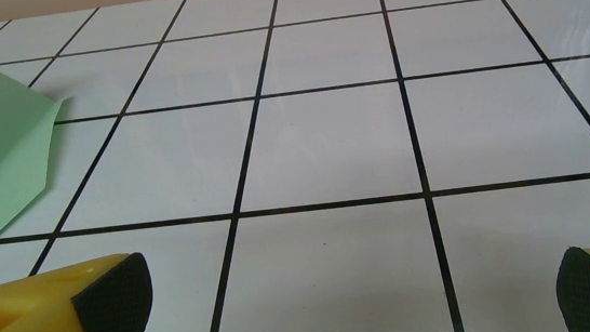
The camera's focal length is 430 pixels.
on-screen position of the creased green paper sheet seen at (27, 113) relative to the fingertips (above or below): Above.
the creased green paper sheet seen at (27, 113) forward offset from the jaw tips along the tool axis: 20 cm.
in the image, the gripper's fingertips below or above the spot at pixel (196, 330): Above.
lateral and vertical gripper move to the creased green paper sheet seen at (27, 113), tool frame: 23 cm to the left, 6 cm down.
